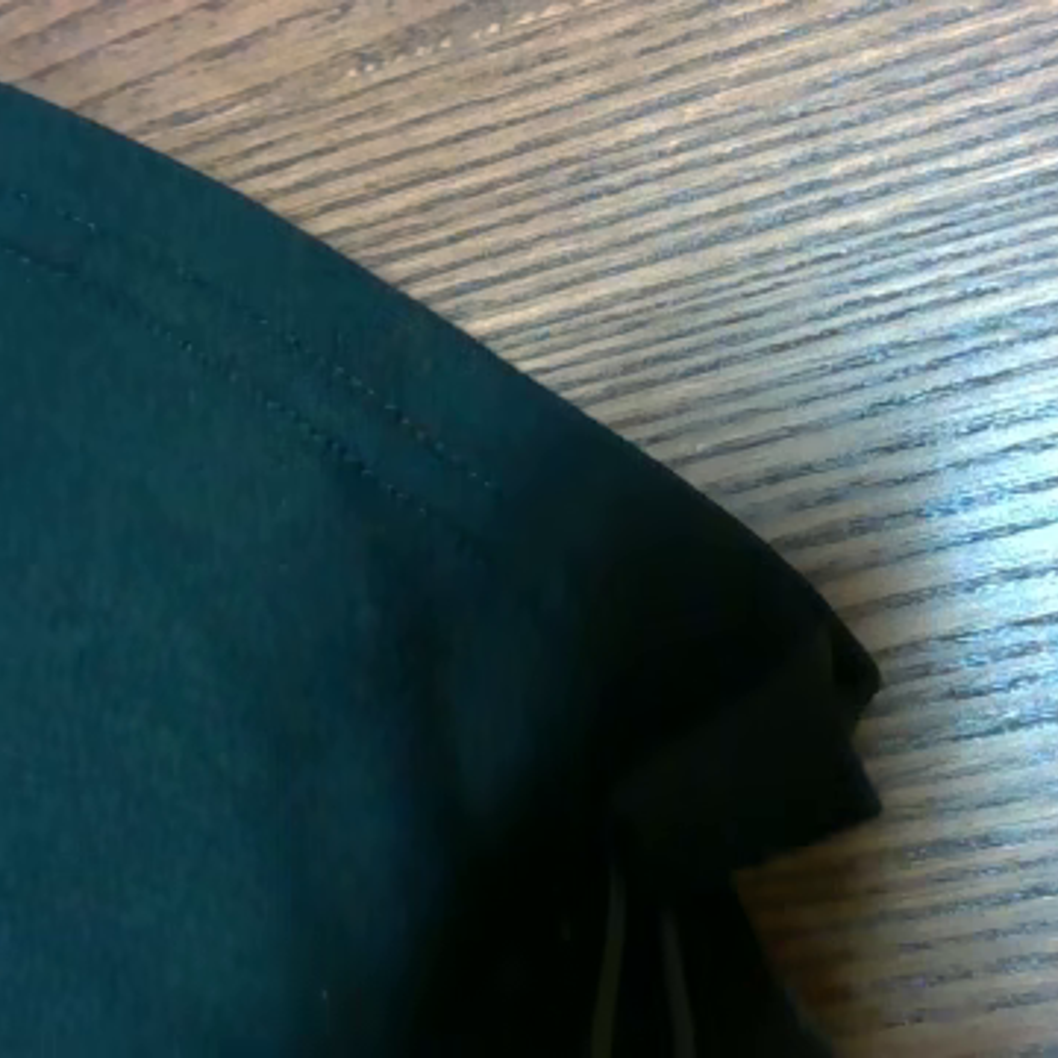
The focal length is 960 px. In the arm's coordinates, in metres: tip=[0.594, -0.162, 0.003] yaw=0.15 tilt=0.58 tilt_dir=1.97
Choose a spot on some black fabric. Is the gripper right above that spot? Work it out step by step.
Black fabric: pixel (242, 650)
Going straight down, the gripper lands at: (644, 859)
Error right in the image ≈ -0.045 m
Error up in the image ≈ 0.021 m
Image right, in the arm's axes = (cos(yaw), sin(yaw)) = (cos(0.15), sin(0.15)) = (0.989, 0.149)
Image up, in the arm's axes = (-sin(yaw), cos(yaw)) = (-0.149, 0.989)
Move = error right · image right + error up · image up = -0.045 · (0.989, 0.149) + 0.021 · (-0.149, 0.989) = (-0.048, 0.014) m
Goal = tip + move = (0.594, -0.162) + (-0.048, 0.014) = (0.546, -0.148) m
Distance to move = √((-0.048)² + 0.014²) = 0.050 m
Lined up (within 0.02 m)? 0.050 ≥ 0.02, so no
